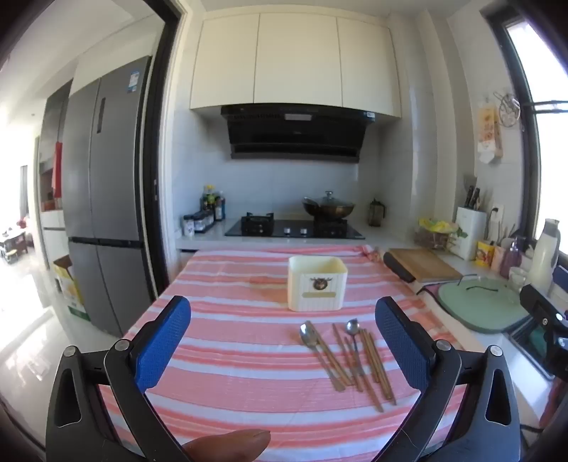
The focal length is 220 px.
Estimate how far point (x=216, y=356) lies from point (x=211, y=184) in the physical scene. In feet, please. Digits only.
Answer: 4.4
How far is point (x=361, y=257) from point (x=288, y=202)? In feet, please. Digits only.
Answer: 2.4
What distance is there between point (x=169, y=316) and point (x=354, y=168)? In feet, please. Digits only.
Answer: 5.2
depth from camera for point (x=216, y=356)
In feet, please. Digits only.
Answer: 1.3
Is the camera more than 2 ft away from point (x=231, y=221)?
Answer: Yes
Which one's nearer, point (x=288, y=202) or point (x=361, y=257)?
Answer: point (x=361, y=257)
